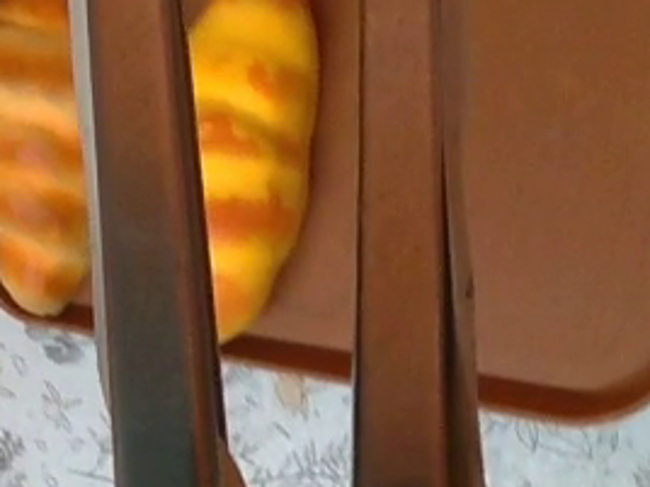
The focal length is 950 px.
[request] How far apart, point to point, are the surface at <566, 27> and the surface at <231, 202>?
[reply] 4.6 in
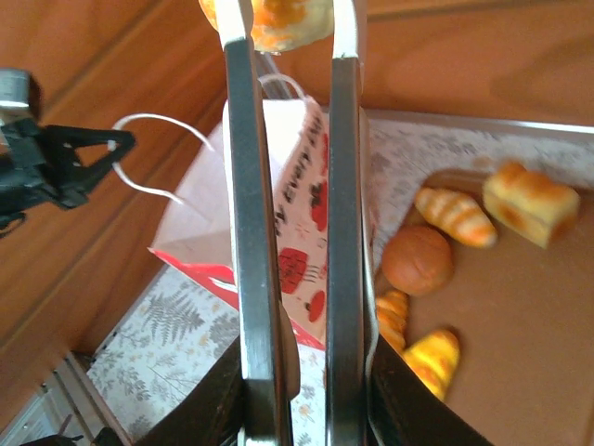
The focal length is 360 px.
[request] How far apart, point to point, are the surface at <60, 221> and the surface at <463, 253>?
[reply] 26.1 in
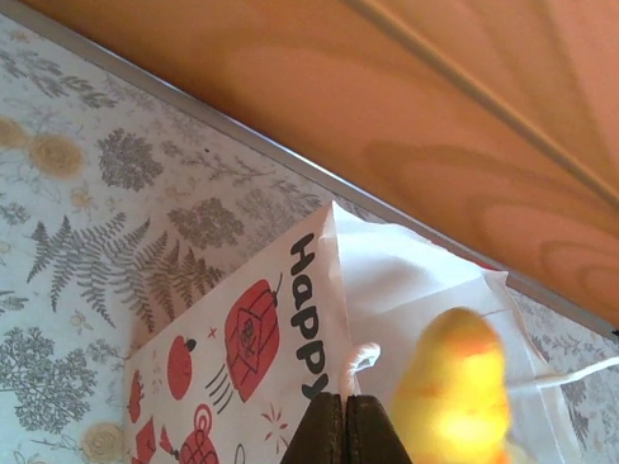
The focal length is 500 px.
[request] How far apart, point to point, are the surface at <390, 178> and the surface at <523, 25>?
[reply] 9.5 in
